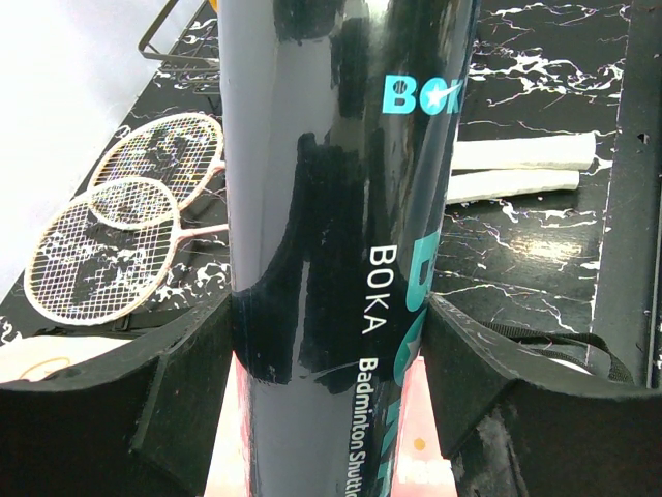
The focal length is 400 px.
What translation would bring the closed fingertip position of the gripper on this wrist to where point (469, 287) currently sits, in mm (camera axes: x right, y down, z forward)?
(124, 12, 210)

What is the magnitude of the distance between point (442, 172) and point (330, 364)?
0.060 meters

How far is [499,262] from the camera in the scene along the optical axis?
1.182ft

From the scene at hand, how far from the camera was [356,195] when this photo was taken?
0.094m

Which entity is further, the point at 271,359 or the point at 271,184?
the point at 271,359

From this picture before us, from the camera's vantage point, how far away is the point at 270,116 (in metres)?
0.091

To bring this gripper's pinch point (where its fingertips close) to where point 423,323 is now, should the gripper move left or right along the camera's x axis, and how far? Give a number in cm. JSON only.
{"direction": "right", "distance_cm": 3.1}

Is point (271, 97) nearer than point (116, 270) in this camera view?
Yes

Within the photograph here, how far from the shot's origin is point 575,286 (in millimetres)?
331

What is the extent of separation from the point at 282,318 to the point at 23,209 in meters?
0.636

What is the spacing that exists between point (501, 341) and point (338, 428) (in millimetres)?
57

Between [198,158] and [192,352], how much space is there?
19.78 inches

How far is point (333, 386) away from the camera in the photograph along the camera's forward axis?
11.7 centimetres

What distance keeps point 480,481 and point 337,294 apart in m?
0.055

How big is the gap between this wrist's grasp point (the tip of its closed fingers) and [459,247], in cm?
26.1

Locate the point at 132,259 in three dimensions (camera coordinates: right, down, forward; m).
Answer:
(-0.254, 0.009, 0.510)

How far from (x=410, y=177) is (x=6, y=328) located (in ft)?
2.117

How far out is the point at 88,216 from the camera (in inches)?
22.43

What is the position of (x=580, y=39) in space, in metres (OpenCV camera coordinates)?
(0.277, -0.236, 0.444)

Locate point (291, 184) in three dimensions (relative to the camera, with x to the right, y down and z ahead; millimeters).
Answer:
(-10, -16, 95)

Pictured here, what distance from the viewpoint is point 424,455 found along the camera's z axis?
0.298 m

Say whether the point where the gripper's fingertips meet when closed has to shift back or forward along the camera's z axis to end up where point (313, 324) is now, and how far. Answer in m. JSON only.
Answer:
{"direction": "back", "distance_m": 0.041}

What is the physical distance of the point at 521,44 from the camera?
46.8 cm

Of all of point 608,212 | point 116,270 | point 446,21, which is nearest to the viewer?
point 446,21

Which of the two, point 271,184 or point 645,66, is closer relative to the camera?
point 271,184

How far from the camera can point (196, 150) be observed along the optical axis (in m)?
0.567

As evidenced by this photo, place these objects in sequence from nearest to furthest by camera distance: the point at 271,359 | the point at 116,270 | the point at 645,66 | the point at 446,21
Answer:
the point at 446,21 < the point at 271,359 < the point at 645,66 < the point at 116,270
